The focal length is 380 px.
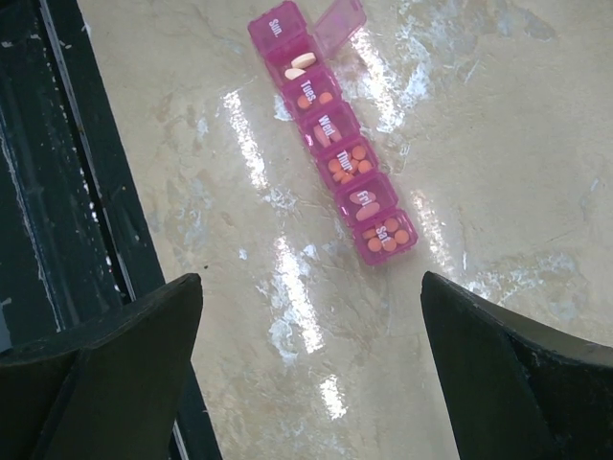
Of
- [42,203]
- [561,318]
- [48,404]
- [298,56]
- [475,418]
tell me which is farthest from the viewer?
[42,203]

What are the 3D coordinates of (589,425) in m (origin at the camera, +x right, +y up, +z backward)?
(0.046, -0.031, -0.062)

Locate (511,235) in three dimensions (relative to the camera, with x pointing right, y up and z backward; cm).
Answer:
(13.8, 0.0, -26.1)

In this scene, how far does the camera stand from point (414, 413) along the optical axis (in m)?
0.27

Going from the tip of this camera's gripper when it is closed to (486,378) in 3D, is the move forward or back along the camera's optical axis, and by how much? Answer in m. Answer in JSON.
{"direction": "back", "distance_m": 0.054}

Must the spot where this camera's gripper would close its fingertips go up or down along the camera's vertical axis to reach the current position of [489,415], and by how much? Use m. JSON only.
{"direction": "down", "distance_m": 0.027}

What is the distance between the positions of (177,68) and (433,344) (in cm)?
29.4

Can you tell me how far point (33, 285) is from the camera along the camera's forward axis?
1.053 ft

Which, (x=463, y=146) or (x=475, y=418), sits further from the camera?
(x=463, y=146)

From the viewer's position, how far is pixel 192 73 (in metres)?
0.31

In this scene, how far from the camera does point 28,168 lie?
329mm

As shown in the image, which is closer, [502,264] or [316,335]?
[502,264]

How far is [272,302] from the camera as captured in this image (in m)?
0.29

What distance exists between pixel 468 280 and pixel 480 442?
0.18 meters

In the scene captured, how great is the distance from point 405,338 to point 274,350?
0.10 meters

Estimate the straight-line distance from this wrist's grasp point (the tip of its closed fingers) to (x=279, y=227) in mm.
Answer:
147

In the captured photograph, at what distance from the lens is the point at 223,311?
29.9cm

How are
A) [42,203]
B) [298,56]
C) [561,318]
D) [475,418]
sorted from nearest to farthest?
1. [475,418]
2. [561,318]
3. [298,56]
4. [42,203]

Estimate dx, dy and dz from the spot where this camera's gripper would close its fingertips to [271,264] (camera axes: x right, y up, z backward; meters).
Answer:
(-0.032, -0.004, -0.143)

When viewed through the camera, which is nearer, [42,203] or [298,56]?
[298,56]

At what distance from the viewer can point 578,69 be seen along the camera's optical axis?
0.26m

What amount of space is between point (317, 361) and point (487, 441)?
7.84 inches

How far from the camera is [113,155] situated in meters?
0.32

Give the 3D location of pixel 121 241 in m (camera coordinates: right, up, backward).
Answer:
(-0.163, -0.005, -0.317)

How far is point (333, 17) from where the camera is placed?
0.25m

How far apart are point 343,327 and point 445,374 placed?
16.1cm

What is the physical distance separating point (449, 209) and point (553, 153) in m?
0.08
